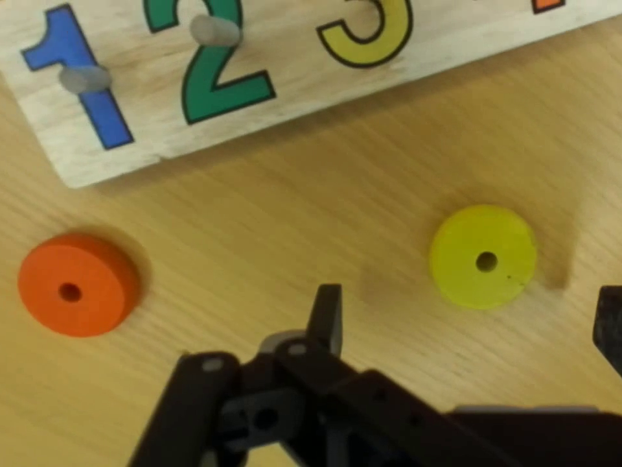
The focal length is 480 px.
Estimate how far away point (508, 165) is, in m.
0.16
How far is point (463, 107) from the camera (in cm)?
15.4
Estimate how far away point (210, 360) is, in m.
0.11
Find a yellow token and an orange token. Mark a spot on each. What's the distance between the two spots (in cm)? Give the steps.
Yellow token: pixel (483, 255), depth ≈ 16.4 cm
Orange token: pixel (79, 286), depth ≈ 16.2 cm
Difference in the image plane ≈ 13.8 cm
Depth difference = 16.4 - 16.2 = 0.2 cm
Straight-line distance = √(difference in the image plane² + depth difference²) = √(13.8² + 0.2²) = 13.8 cm
